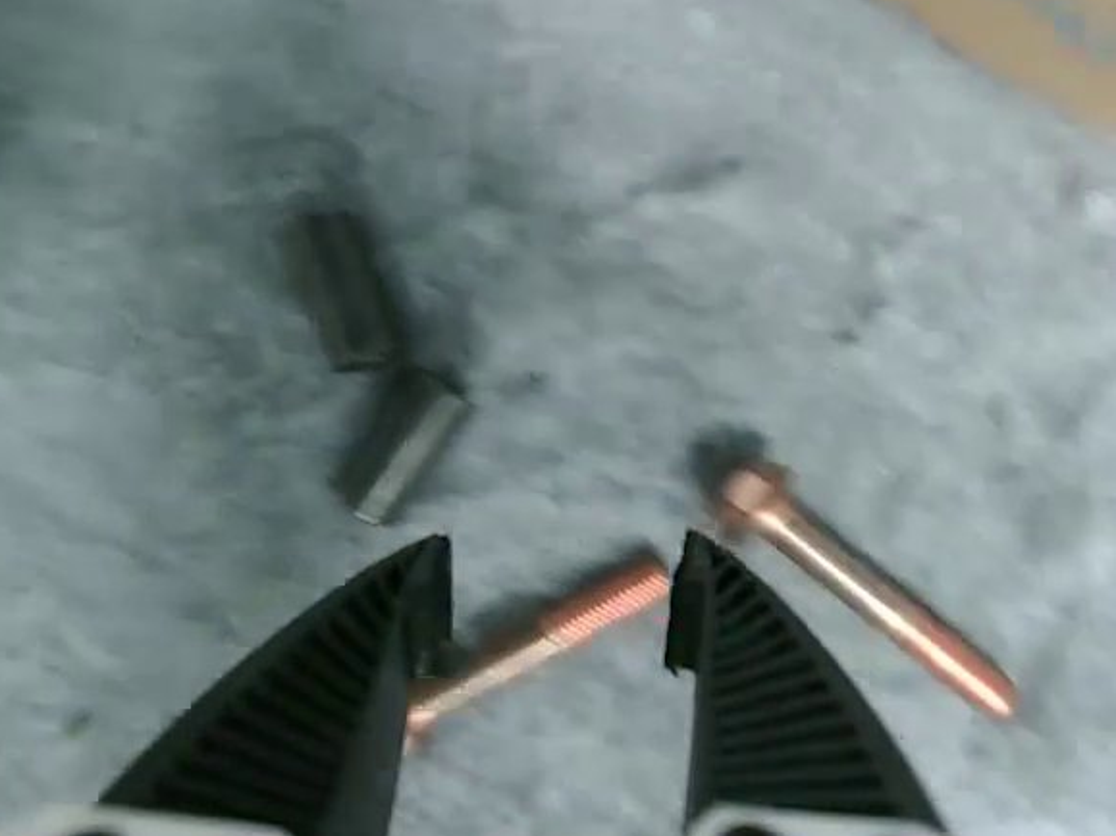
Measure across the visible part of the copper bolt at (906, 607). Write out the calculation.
Actual size ~ 7.4 cm
Edges: (725, 480), (1011, 680)
Apparent size = sqrt((1011 - 725)**2 + (680 - 480)**2) = 349 px
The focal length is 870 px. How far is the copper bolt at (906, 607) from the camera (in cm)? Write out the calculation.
Distance = focal length * actual size / apparent size = 870 * 7.4 / 349 = 18.4 cm
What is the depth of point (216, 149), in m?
0.205
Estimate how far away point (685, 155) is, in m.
0.196
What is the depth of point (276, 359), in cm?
20.2
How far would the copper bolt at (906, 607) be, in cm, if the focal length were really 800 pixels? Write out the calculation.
Distance = focal length * actual size / apparent size = 800 * 7.4 / 349 = 17.0 cm
